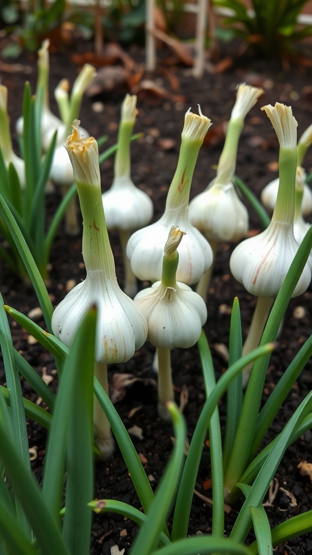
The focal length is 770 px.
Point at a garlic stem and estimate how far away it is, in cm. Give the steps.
Pixel: (91, 204)
Edges: (76, 120), (106, 275)
Size in the image = √((106 − 76)² + (275 − 120)²) = 158 px
Real size ≈ 8.3 cm
Depth = focal length × real size / size in the image = 770 × 8.3 / 158 = 40.4 cm
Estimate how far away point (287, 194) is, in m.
0.462
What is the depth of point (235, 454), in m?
0.478
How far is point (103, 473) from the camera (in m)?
0.515
